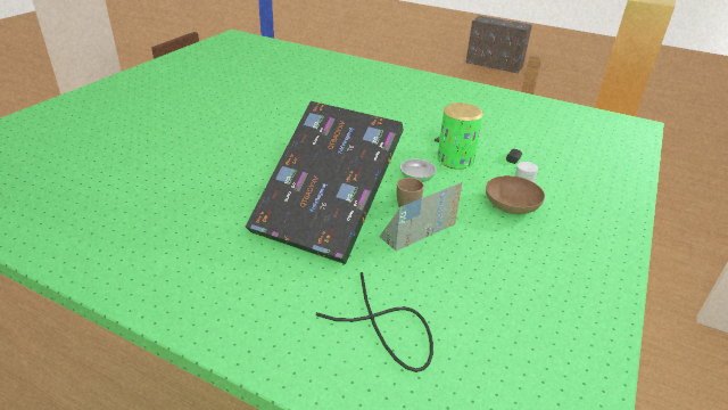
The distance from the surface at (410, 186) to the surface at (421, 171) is 10 cm.
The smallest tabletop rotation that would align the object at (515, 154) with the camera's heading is 28 deg.
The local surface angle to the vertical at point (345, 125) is 59 deg.
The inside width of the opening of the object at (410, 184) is 4 cm.
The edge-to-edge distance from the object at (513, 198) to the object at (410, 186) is 11 cm.
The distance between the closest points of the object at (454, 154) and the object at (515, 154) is 6 cm.
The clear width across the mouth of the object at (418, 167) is 6 cm.
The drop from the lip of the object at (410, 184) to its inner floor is 4 cm.
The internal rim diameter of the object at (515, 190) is 10 cm.
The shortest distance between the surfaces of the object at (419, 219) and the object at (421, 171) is 9 cm.
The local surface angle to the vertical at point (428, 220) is 0 deg.
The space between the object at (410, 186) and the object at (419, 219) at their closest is 2 cm.
